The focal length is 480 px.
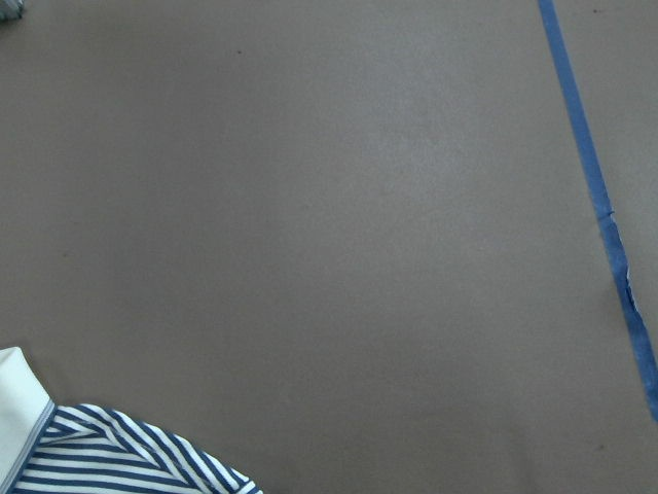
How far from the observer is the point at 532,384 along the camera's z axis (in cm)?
25.3

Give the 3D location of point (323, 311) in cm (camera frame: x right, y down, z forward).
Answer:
(-0.4, 3.8, 27.2)

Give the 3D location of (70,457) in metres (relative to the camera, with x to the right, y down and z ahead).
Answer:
(-0.139, 0.113, 0.253)

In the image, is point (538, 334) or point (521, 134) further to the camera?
point (521, 134)

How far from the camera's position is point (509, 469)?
0.241 metres

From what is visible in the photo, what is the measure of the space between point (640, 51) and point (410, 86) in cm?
15.3

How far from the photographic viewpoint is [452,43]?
323 millimetres

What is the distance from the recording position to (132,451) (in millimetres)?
251

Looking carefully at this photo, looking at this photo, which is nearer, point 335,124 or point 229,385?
point 229,385

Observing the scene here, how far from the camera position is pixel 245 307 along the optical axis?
0.275 meters

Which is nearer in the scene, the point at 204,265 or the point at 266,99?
the point at 204,265

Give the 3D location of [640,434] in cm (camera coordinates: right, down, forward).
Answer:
(15.9, 9.7, 24.3)

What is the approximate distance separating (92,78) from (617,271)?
0.360m

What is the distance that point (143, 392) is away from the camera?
265 millimetres

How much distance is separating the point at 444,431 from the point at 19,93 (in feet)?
1.164

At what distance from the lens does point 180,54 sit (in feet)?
1.096

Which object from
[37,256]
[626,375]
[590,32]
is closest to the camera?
[626,375]

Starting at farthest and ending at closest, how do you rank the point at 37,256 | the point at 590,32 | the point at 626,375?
the point at 590,32, the point at 37,256, the point at 626,375

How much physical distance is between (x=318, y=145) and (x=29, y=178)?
0.190m

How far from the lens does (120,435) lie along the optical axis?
0.254m

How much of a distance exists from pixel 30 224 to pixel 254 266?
0.148 meters

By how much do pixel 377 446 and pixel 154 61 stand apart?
0.951ft

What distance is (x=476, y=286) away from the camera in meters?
0.272
